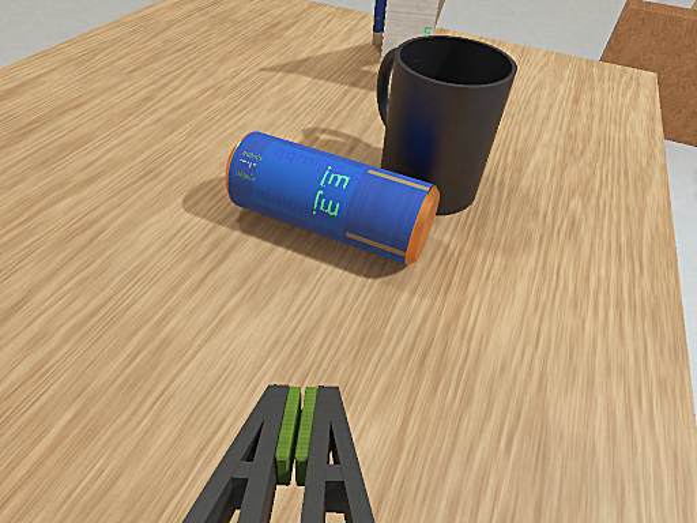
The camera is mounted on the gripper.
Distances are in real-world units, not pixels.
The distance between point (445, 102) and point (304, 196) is 10.1 cm.
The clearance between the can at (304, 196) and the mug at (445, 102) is 1.5 cm.
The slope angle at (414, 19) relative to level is 90 degrees.
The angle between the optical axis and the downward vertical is 43 degrees.
